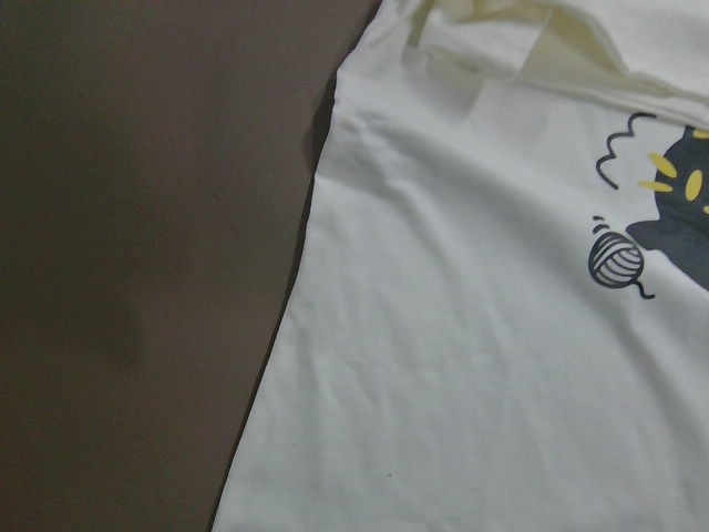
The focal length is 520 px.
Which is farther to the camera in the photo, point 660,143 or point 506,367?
point 660,143

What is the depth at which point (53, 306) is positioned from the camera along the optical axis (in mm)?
225

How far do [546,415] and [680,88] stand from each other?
0.647 ft

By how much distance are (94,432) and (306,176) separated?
0.15m

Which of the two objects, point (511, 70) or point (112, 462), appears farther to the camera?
point (511, 70)

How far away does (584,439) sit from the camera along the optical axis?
0.873 feet

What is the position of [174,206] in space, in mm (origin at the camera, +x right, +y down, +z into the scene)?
(-83, -29, 237)

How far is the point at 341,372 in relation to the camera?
0.25m

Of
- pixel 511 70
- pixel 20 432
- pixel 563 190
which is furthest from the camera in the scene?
pixel 563 190

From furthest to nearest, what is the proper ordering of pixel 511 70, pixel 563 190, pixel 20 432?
1. pixel 563 190
2. pixel 511 70
3. pixel 20 432

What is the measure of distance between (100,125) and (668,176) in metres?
0.30

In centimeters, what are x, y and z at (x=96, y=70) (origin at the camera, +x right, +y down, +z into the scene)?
(-11.7, -9.0, 23.4)

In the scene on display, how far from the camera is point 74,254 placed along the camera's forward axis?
0.746 ft

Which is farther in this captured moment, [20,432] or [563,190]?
[563,190]

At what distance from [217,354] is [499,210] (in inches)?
6.19

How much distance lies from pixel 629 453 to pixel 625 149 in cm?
16.4

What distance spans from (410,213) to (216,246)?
0.314ft

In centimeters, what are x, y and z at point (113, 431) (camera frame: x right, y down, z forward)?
(-10.6, 7.2, 22.7)

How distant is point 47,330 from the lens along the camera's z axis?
0.22 metres

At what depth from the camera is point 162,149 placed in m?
0.24

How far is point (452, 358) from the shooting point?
0.850 ft

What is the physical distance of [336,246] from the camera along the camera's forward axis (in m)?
0.25

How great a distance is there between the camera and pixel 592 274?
272 mm
